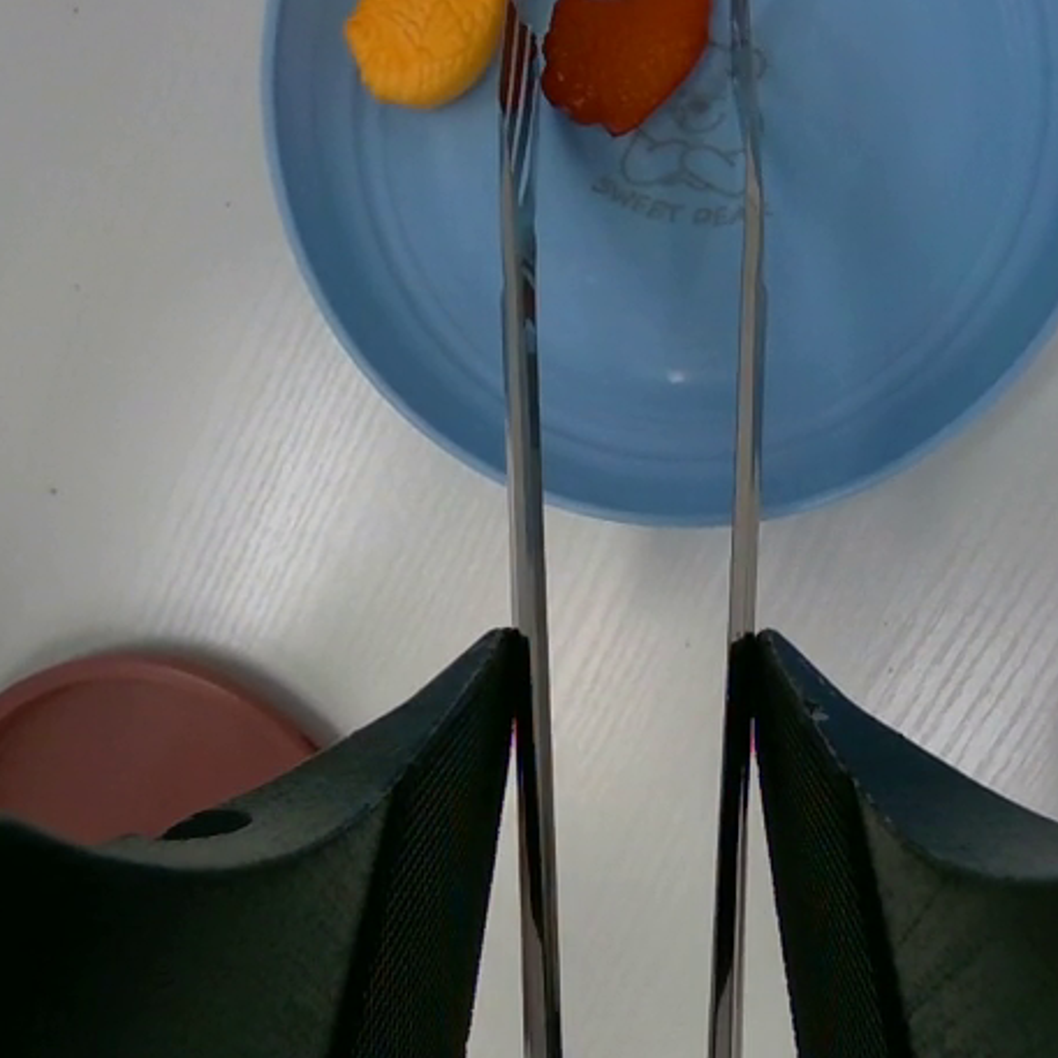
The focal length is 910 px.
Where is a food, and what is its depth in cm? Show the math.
Position in the image: (619, 49)
Opposite edges: (545, 46), (704, 46)
Size in pixels = 704 − 545 = 159 px
True size ≈ 3.8 cm
Distance = focal length × true size / size in pixels = 910 × 3.8 / 159 = 21.7 cm
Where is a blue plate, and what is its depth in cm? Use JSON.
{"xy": [954, 96], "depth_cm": 21.8}
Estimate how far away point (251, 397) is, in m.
0.250
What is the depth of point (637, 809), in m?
0.256
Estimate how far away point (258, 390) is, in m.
0.249
